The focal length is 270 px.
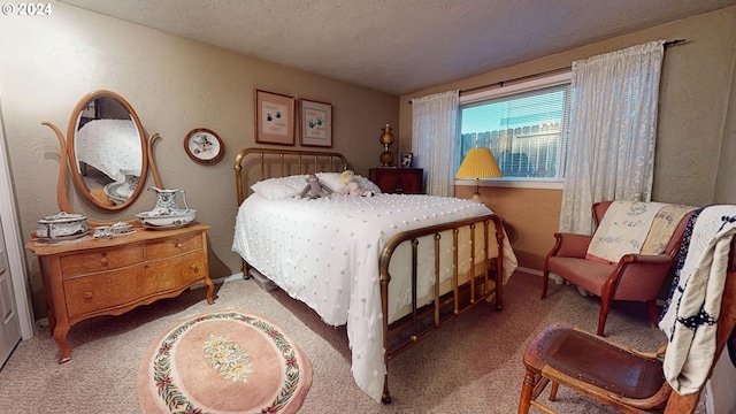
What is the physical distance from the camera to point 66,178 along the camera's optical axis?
204 cm

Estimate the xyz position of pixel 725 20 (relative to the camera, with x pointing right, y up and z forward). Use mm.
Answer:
(2686, 1406, 2004)

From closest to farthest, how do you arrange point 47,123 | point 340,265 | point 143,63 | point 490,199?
1. point 340,265
2. point 47,123
3. point 143,63
4. point 490,199

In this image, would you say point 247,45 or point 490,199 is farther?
point 490,199

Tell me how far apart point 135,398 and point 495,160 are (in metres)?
3.54

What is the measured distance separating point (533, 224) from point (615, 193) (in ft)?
2.61

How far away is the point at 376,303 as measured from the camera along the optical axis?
1277 millimetres

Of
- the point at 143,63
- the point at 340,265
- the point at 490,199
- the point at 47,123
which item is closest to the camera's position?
the point at 340,265

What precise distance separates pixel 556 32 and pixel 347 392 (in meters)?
3.22

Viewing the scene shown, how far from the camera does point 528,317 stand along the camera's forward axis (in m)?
2.11

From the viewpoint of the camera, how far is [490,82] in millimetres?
3238

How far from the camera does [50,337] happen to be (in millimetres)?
1871

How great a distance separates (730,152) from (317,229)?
2900 mm

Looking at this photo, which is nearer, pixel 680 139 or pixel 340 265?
pixel 340 265

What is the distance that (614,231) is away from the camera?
2.29 m

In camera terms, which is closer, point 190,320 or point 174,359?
point 174,359

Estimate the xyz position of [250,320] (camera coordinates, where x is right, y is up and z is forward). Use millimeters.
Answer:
(-926, -890, 2094)

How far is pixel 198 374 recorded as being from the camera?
1.53m

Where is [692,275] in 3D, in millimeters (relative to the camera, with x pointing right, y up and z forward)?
(875, -184, 718)

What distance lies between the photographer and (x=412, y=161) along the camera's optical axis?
4.07m

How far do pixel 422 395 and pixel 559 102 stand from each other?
313cm

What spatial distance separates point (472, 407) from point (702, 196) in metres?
2.60

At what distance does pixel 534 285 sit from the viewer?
2.74m
